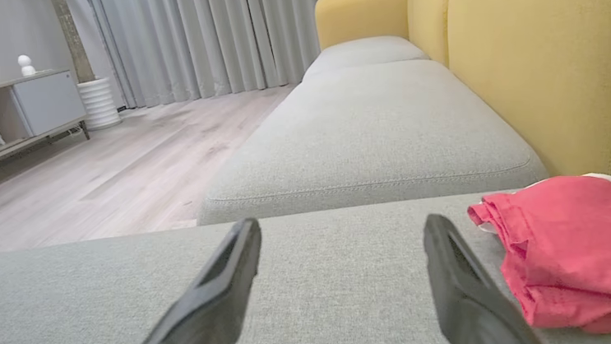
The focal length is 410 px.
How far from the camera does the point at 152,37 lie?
372.0cm

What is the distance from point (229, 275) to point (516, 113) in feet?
2.714

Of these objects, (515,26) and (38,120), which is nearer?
(515,26)

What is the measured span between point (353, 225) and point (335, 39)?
8.371ft

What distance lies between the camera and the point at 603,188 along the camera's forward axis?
30.4 centimetres

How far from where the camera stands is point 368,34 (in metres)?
2.679

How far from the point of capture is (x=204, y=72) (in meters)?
3.776

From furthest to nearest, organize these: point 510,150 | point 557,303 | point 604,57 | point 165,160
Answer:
point 165,160, point 510,150, point 604,57, point 557,303

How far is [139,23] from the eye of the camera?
3.694m

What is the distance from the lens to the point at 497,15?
0.884m

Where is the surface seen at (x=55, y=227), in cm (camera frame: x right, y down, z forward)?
(-92.5, 20.8, 155.4)

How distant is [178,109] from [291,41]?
1110mm

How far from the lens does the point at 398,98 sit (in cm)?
92.0

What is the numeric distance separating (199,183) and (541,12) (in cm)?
138.4

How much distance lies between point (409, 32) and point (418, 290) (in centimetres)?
245.0

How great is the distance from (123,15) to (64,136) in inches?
47.39

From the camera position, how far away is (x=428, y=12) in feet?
5.624

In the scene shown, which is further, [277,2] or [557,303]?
[277,2]

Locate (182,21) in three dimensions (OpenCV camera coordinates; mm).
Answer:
(-1044, -1283, 3645)

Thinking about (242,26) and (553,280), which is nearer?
(553,280)

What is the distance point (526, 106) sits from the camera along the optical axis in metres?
0.725

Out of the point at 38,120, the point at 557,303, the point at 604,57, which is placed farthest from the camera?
the point at 38,120

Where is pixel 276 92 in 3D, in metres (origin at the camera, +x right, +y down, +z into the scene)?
(-0.230, -0.642, 3.380)
